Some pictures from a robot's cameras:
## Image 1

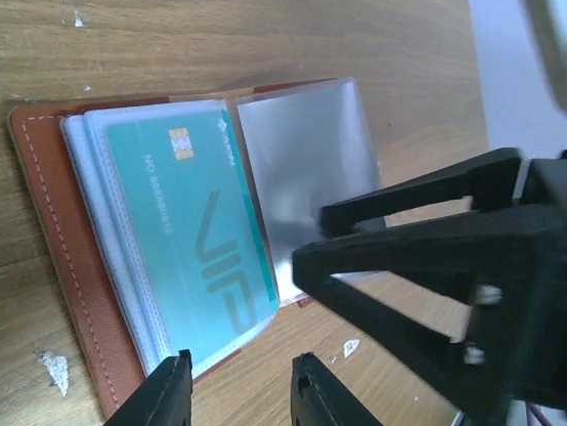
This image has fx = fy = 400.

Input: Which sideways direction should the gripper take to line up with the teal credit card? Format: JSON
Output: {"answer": "left"}
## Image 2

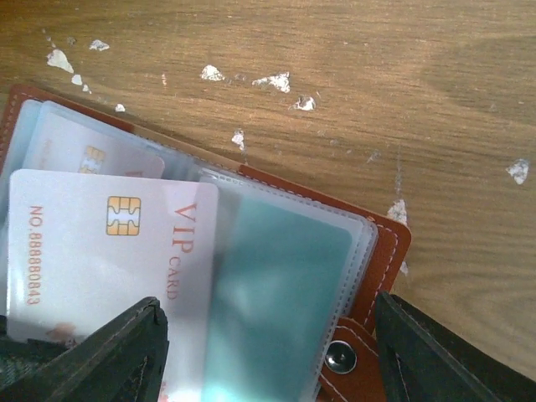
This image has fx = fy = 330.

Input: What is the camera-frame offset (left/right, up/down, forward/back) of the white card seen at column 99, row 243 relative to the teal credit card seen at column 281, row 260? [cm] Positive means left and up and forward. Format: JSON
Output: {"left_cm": 5.2, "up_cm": 0.5, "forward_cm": -0.1}
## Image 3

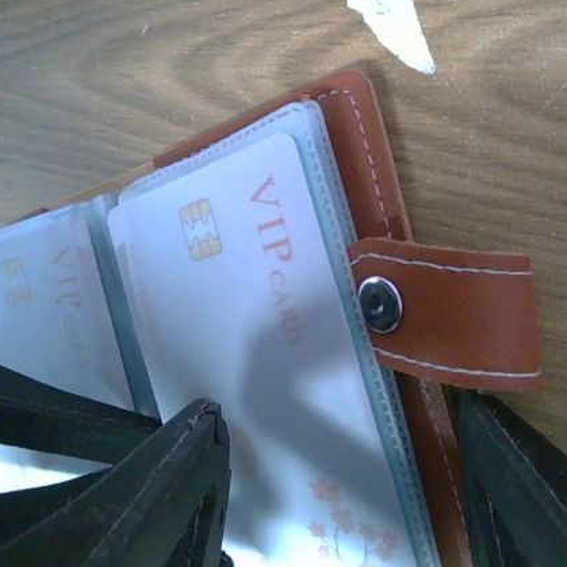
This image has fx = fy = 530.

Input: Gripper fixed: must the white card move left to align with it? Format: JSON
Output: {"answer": false}
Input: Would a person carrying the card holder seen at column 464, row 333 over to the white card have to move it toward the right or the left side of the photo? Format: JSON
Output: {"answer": "left"}
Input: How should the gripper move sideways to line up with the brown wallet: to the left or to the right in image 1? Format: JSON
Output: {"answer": "left"}
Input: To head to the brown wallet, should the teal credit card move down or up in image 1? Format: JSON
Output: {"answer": "down"}
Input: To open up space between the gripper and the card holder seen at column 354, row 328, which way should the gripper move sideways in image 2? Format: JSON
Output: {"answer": "left"}
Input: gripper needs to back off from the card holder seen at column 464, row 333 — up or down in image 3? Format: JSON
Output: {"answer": "down"}
